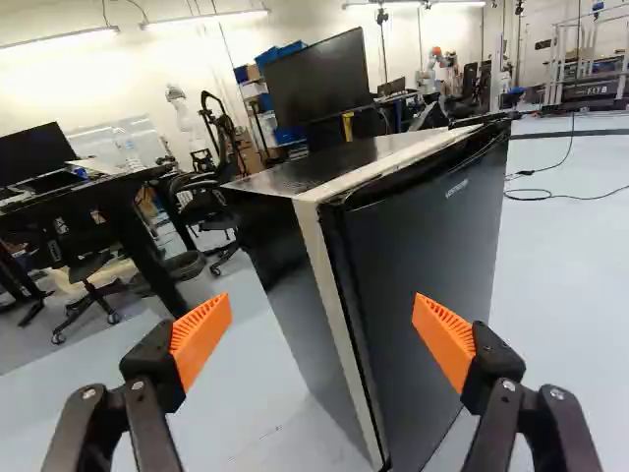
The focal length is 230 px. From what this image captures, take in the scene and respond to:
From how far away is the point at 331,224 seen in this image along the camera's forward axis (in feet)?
0.818

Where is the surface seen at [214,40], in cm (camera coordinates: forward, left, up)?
(385.3, 185.4, 349.0)

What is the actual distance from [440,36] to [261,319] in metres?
8.528

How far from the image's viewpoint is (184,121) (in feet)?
8.369

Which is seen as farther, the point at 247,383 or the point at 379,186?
the point at 247,383

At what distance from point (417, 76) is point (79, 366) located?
829.9cm

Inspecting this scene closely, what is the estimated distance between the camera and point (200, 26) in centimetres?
368.2

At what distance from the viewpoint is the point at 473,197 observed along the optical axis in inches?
15.91

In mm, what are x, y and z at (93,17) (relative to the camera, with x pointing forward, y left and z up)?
(3006, 3213, 3214)

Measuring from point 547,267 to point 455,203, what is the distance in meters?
1.214

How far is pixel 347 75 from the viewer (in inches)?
119.68

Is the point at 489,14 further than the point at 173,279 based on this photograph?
Yes

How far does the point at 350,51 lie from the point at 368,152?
3.273 meters

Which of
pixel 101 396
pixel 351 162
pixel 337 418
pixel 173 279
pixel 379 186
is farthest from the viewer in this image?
pixel 173 279

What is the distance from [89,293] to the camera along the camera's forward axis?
65.58 inches

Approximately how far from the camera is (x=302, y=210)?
28.2 centimetres

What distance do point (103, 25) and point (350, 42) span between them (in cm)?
352.4

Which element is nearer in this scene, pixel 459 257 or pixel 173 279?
pixel 459 257

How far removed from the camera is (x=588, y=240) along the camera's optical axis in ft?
4.207

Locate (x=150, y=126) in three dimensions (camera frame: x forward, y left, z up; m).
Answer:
(3.761, 2.838, 1.983)

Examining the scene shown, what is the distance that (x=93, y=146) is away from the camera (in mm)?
3497

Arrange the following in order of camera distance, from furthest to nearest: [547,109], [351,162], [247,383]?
[547,109], [247,383], [351,162]

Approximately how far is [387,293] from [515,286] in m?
1.122
